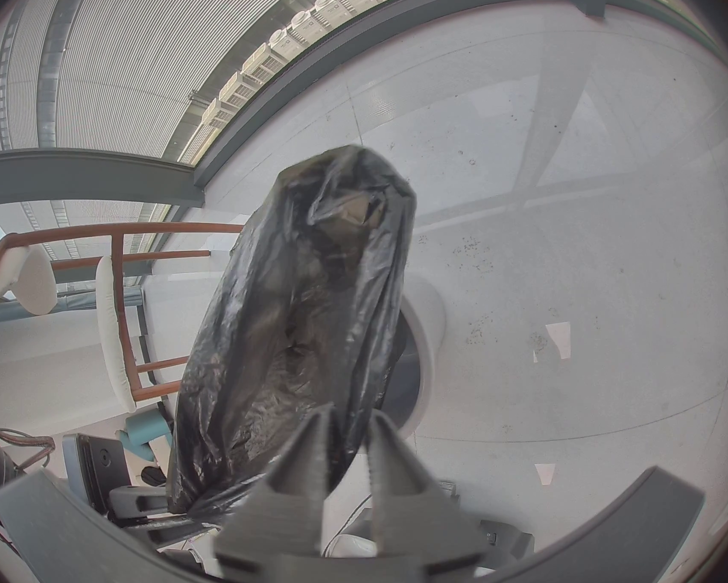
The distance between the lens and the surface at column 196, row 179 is 74.2 cm.
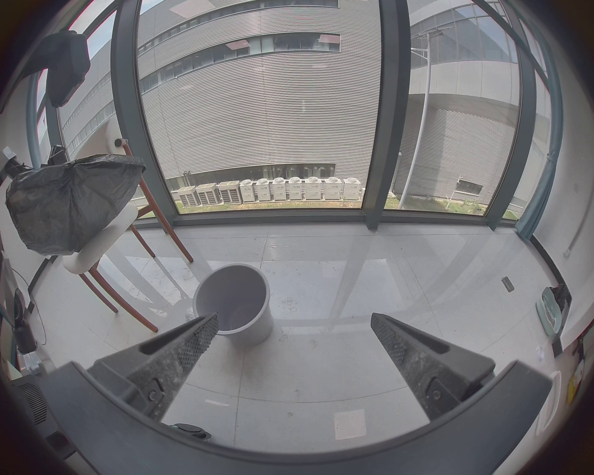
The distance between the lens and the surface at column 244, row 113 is 69.7 cm.
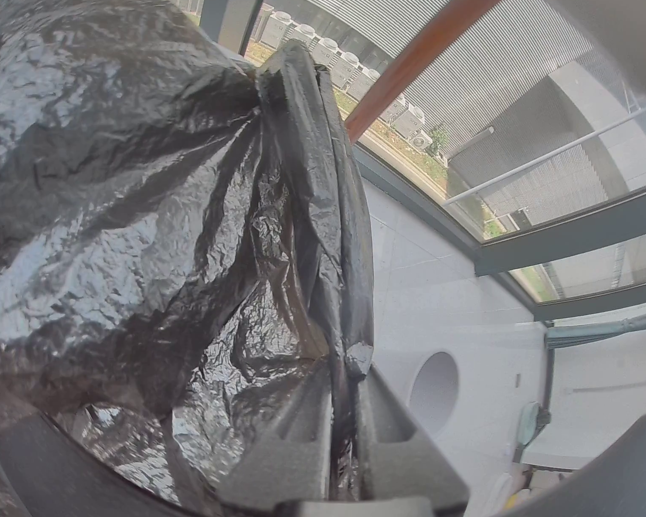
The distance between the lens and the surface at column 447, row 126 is 54.8 cm.
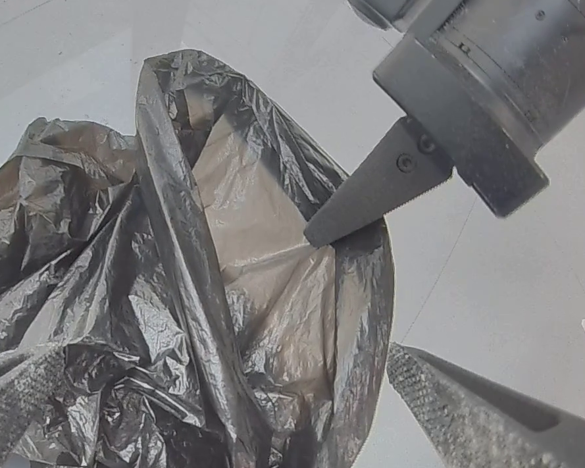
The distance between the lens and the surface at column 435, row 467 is 50.1 cm.
